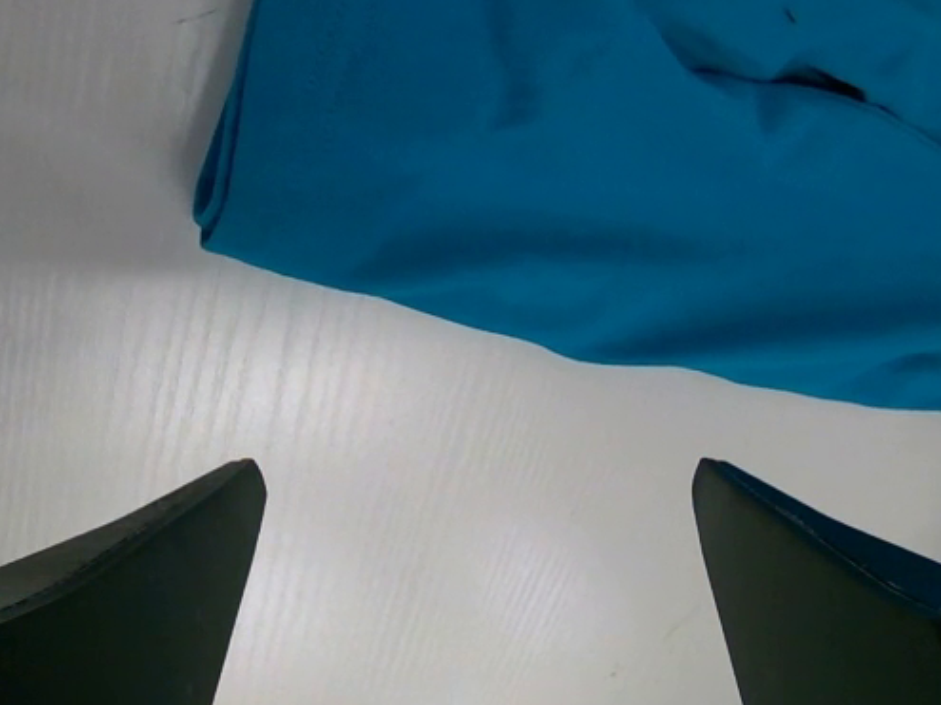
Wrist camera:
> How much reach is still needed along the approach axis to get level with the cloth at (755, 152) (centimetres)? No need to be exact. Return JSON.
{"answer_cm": 11}
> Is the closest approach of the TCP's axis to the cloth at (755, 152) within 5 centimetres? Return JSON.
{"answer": false}
